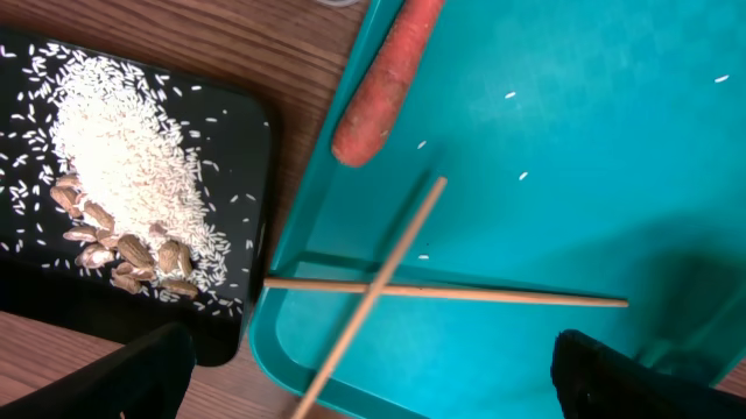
Q: how much sideways and how much vertical for the gripper to target the orange carrot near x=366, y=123
Use centimeters. Leave out the unit. Count right and up as positive.
A: -0.4, 2.4
Q: fingertips to the teal tray near x=618, y=225 under 50 cm?
A: Yes.
Q: Looking down the gripper's axis, how far ahead of the tips is the orange carrot, in centimeters? Leave out the unit.
A: 13.4
Q: Would moving the gripper 9 cm in its pointing direction leave it still before the black tray near x=58, y=297?
A: Yes.
Q: Operator check: the black tray near x=58, y=297 left or right of TCP?
A: left
